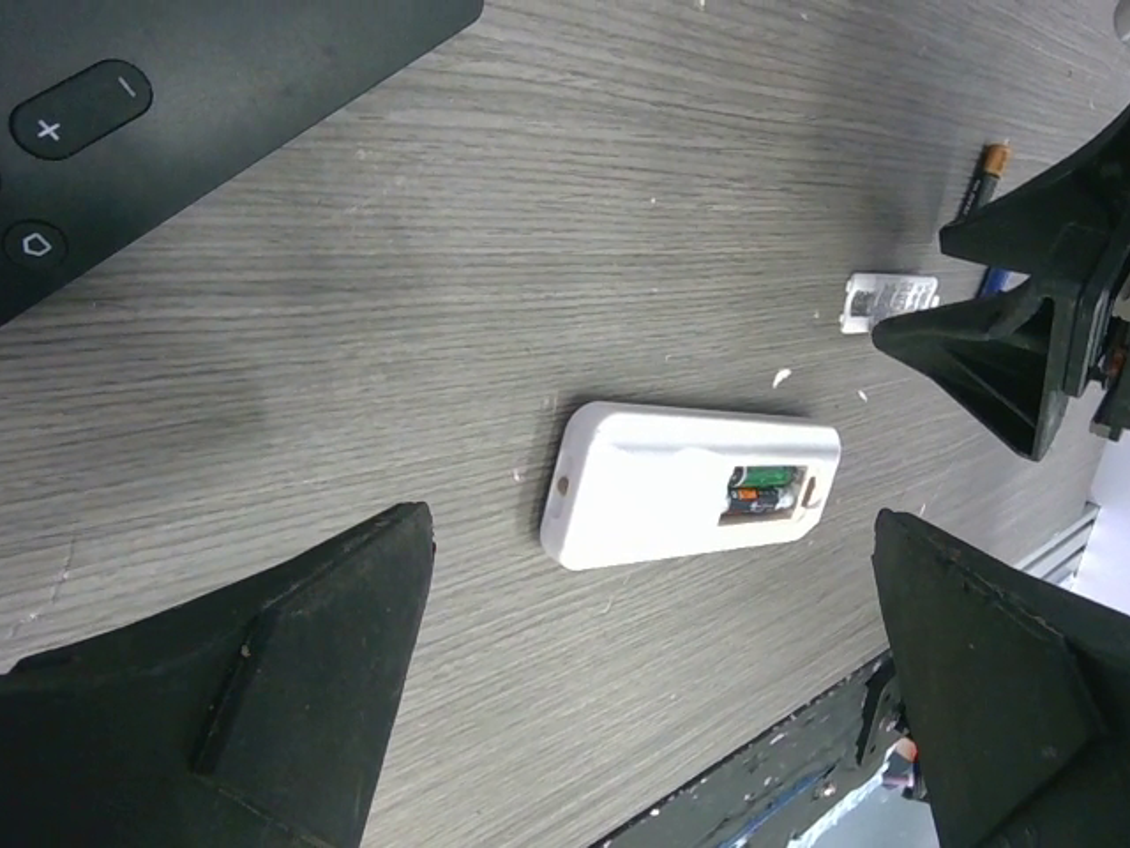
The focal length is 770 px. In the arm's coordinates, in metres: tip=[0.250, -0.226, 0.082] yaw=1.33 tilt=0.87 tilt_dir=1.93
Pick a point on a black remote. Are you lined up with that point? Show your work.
Black remote: pixel (99, 106)
Spot straight below the gripper: (460, 418)
Offset right in the image ≈ -0.062 m
Offset up in the image ≈ 0.075 m
Image right, in the arm's axes = (cos(yaw), sin(yaw)) = (cos(1.33), sin(1.33)) = (0.238, 0.971)
Image up, in the arm's axes = (-sin(yaw), cos(yaw)) = (-0.971, 0.238)
Move = offset right * image right + offset up * image up = -0.062 * (0.238, 0.971) + 0.075 * (-0.971, 0.238) = (-0.088, -0.042) m
Target = tip + move = (0.250, -0.226) + (-0.088, -0.042) = (0.162, -0.268) m
Length of the move = sqrt((-0.088)^2 + (-0.042)^2) = 0.098 m
Lined up (within 0.02 m)? 0.098 >= 0.02, so no
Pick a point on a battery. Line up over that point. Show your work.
Battery: pixel (760, 476)
Spot straight below the gripper: (460, 418)
Offset right in the image ≈ 0.101 m
Offset up in the image ≈ -0.046 m
Image right, in the arm's axes = (cos(yaw), sin(yaw)) = (cos(1.33), sin(1.33)) = (0.238, 0.971)
Image up, in the arm's axes = (-sin(yaw), cos(yaw)) = (-0.971, 0.238)
Move = offset right * image right + offset up * image up = 0.101 * (0.238, 0.971) + (-0.046) * (-0.971, 0.238) = (0.069, 0.087) m
Target = tip + move = (0.250, -0.226) + (0.069, 0.087) = (0.319, -0.139) m
Length of the move = sqrt(0.069^2 + 0.087^2) = 0.111 m
Lined up already (within 0.02 m)? 0.111 >= 0.02, so no
